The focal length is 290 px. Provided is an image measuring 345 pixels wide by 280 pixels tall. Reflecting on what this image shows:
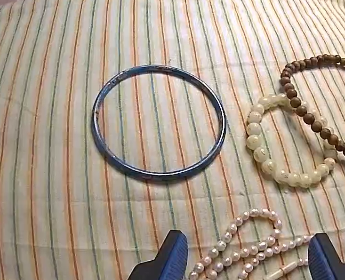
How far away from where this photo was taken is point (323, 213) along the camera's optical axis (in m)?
0.135

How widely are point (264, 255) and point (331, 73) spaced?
0.486 ft

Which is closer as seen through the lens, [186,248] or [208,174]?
[186,248]

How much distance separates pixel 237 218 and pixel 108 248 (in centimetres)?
6.0

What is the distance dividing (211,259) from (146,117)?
7.7 centimetres

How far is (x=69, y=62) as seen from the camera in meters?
0.161

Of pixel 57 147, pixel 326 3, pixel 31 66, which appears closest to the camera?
pixel 57 147

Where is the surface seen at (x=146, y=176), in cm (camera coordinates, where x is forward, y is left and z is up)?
(13.3, 1.2, -1.6)

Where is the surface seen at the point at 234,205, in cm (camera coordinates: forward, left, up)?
(13.3, -2.9, -3.1)

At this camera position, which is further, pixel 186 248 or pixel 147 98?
pixel 147 98

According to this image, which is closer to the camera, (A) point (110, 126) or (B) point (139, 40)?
(A) point (110, 126)

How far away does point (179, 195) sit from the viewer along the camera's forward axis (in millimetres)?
132

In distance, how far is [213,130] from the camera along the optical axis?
15.1 centimetres

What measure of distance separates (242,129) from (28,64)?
5.24 inches

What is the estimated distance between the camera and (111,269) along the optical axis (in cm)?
11.3

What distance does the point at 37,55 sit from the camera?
161 millimetres

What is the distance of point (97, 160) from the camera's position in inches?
5.34

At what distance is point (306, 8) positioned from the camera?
0.229 meters

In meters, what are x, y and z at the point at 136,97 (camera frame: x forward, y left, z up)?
(0.155, 0.020, 0.023)

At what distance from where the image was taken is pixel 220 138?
14.7cm

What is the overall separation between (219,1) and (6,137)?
0.175 m

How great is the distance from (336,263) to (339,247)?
5.8 centimetres

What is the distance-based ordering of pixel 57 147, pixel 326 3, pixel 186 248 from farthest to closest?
1. pixel 326 3
2. pixel 57 147
3. pixel 186 248
